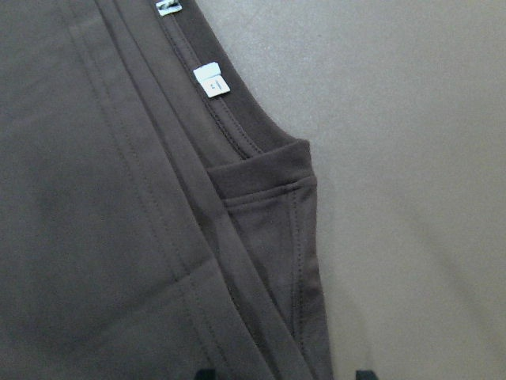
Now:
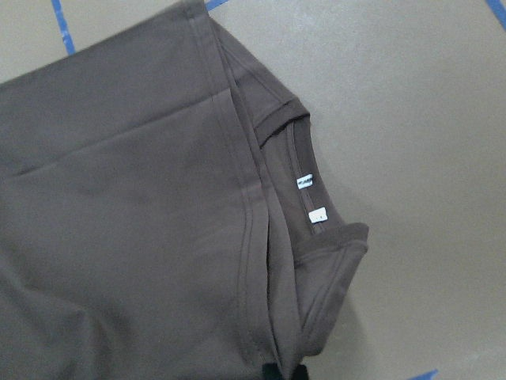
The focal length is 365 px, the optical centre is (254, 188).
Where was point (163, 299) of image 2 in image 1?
out of view
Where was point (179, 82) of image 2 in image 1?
out of view
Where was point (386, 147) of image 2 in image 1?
[374, 249]
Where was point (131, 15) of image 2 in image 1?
out of view
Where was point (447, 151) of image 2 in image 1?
[486, 270]
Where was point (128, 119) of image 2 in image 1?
out of view
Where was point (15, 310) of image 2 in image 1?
out of view
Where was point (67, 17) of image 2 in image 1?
out of view
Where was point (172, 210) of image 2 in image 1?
out of view
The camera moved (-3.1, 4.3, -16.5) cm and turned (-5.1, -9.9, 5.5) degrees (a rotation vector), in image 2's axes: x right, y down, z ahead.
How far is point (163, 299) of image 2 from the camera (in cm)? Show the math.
Match in image 1: out of view, so can't triangulate
Depth by eye ≈ 32.3 cm
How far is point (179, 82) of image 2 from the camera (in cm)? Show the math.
Match in image 1: out of view, so can't triangulate
Depth by eye ≈ 36.7 cm
